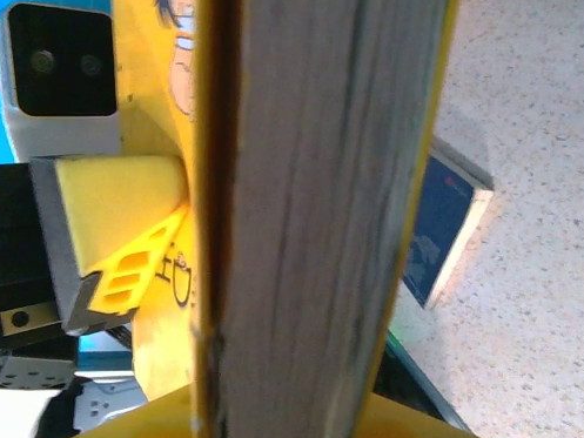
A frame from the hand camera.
Along the camera's viewing axis, the surface at (436,294) is 43 centimetres out.
The estimated depth of the surface at (172,348) from the camera is 15 centimetres.
For the surface at (38,59) versus the surface at (146,63), closer to the camera is the surface at (146,63).
The surface at (54,61) has a depth from the camera of 18 centimetres.
From the viewpoint of this photo, the surface at (45,270) is 17 centimetres away.
Measured from the camera, the surface at (552,247) is 33 centimetres away.
